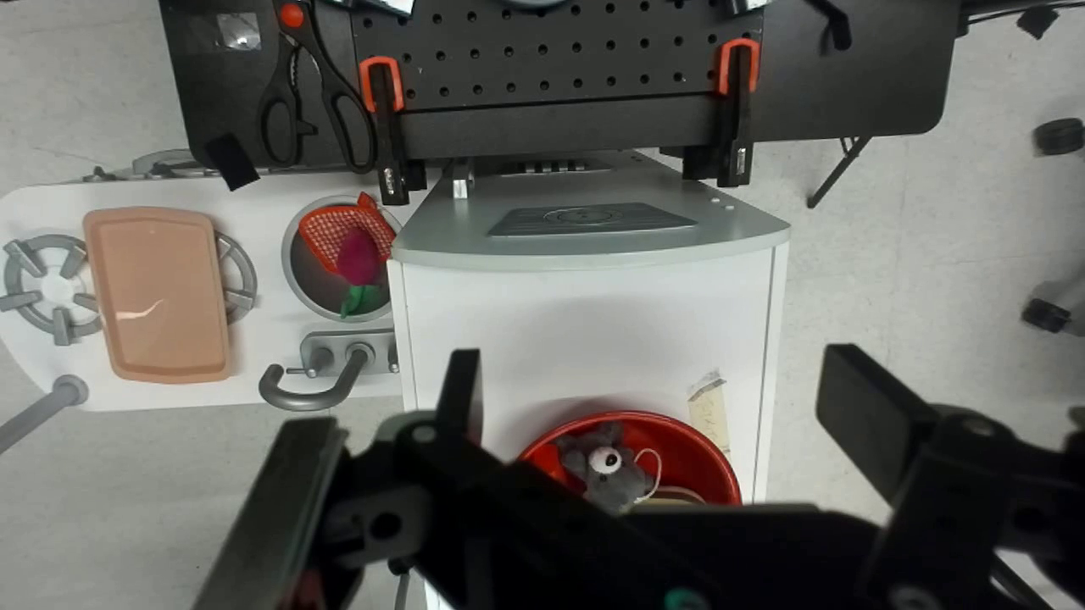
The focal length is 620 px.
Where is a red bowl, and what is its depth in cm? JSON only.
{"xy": [698, 471], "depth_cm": 41.3}
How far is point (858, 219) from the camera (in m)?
1.25
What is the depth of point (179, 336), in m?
0.78
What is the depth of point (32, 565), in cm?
143.5
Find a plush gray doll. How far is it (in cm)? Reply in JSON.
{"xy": [597, 460], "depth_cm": 38.9}
